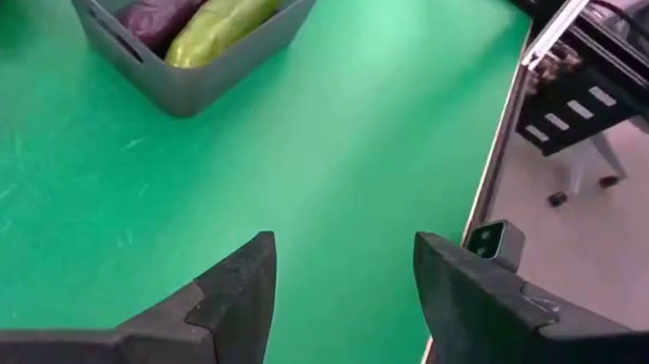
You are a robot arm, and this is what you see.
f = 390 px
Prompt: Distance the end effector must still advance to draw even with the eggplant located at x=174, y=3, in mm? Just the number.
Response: 272

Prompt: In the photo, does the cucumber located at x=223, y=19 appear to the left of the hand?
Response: yes

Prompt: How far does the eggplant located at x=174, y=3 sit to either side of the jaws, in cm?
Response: 13.0 left

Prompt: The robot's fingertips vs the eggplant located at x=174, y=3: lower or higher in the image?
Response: lower

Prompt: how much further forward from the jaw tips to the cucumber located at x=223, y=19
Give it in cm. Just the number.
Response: 27.0

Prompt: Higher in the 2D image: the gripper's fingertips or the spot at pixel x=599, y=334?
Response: the gripper's fingertips

